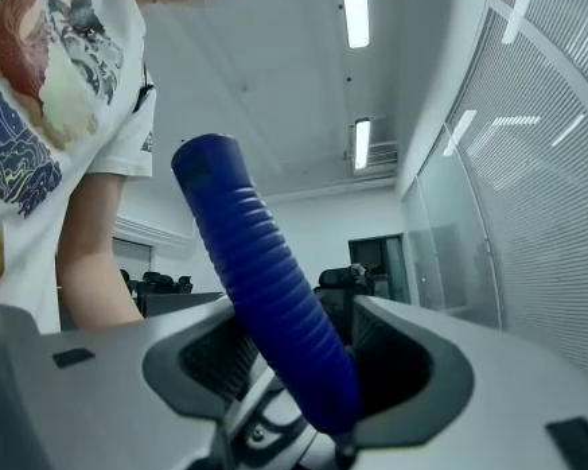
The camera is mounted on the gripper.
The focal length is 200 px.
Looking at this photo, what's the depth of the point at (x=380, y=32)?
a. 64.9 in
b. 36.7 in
a. 64.9 in
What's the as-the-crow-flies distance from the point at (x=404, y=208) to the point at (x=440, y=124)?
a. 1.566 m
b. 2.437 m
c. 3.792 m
b. 2.437 m
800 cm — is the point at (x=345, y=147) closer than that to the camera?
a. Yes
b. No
a. Yes
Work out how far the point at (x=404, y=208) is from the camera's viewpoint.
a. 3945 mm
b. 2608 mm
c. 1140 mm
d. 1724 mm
a. 3945 mm
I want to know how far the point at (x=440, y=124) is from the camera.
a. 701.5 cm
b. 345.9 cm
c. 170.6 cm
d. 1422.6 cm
c. 170.6 cm
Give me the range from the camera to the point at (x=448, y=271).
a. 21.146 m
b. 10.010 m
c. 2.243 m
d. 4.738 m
c. 2.243 m
